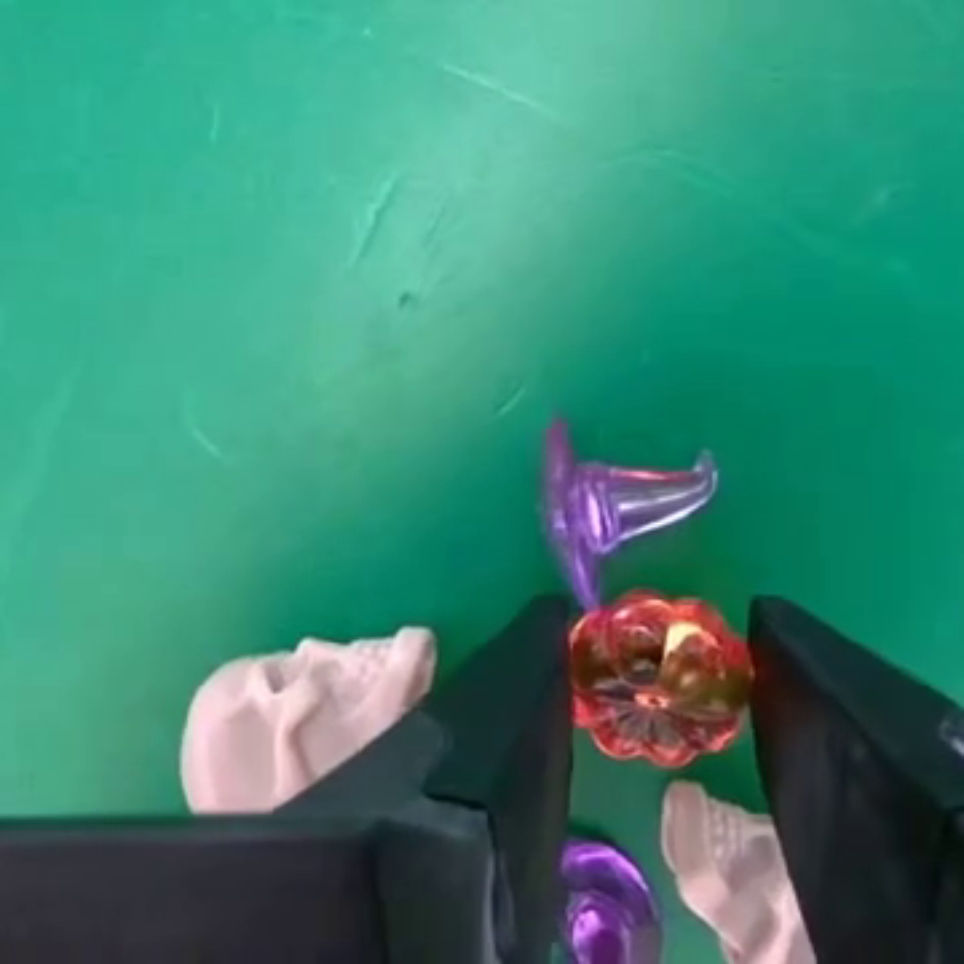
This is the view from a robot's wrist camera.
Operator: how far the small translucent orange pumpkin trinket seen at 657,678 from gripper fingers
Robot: 1.2 cm from the fingertips.
